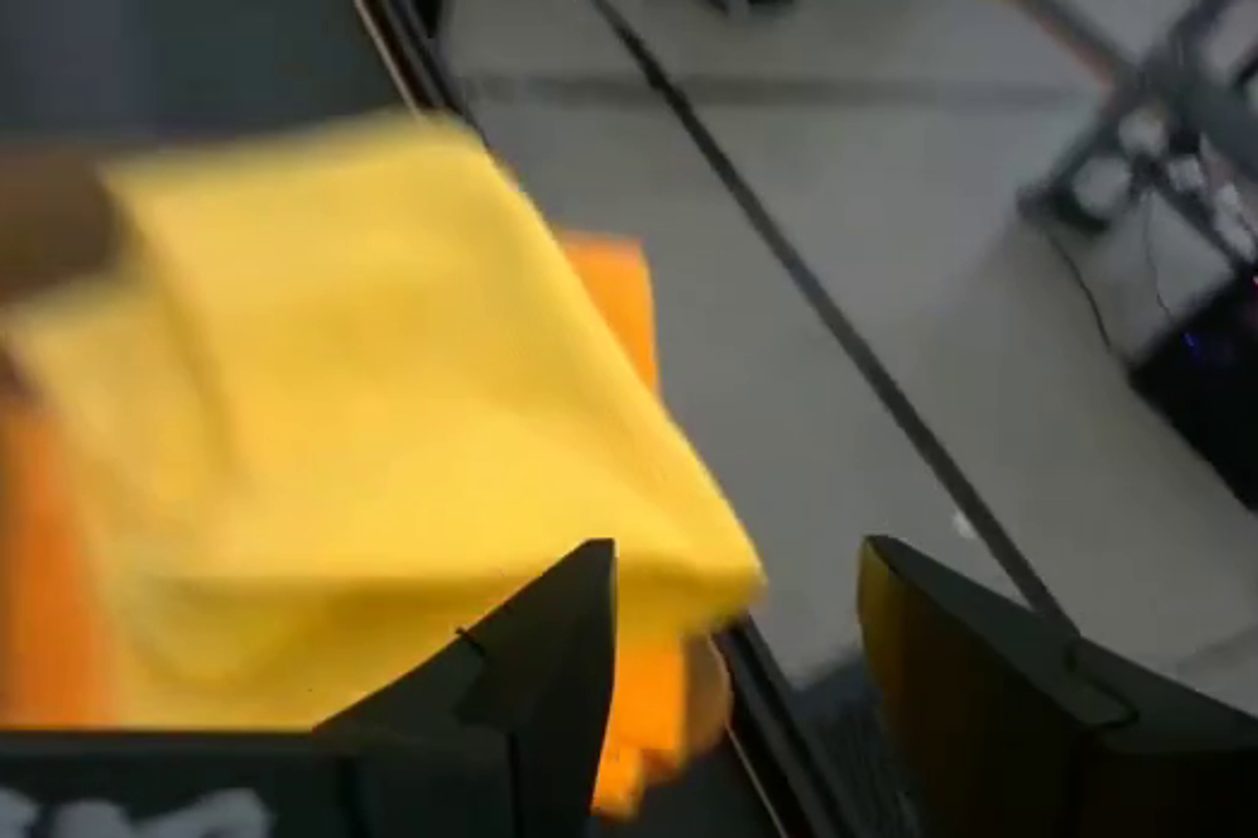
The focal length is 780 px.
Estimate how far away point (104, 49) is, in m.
0.379
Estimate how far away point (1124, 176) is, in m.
2.519
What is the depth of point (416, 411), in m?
0.212
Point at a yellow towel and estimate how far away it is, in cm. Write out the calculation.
Position in the image: (356, 409)
Edge pixels: (82, 505), (610, 335)
Size in the image = √((610 - 82)² + (505 - 335)²) = 555 px
True size ≈ 15.5 cm
Depth = focal length × true size / size in the image = 780 × 15.5 / 555 = 21.8 cm
